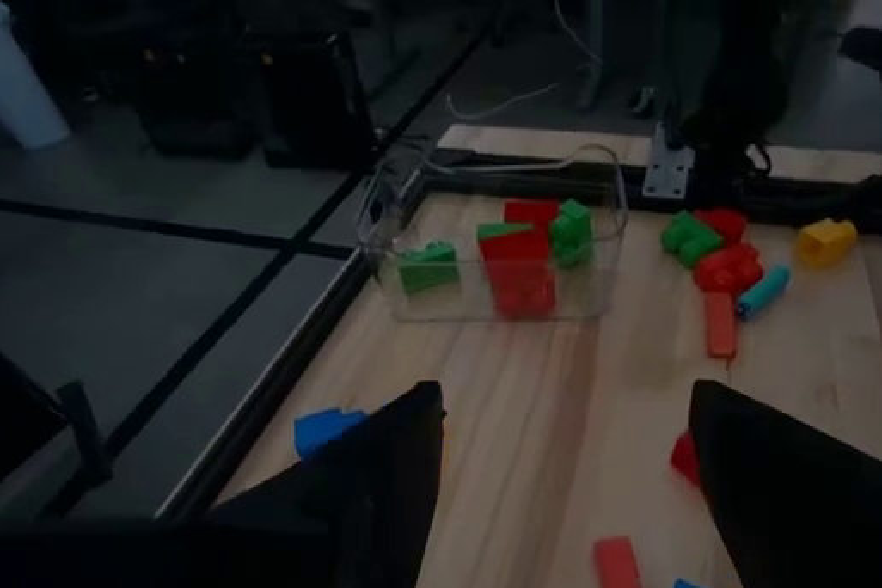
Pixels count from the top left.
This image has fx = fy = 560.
direction to move the small blue block at (x=317, y=428) to reach the red stub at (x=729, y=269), left or right: right
Horizontal move in the image needed to bring the small blue block at (x=317, y=428) to the red block at (x=614, y=557): right.
For the small blue block at (x=317, y=428) versus the red stub in the camera frame, the vertical direction is down.
In image terms, the vertical direction the small blue block at (x=317, y=428) must move to reach the red block at (x=614, y=557) is down.
the depth move for the red block at (x=614, y=557) to reach the red stub, relative to the camera, is farther
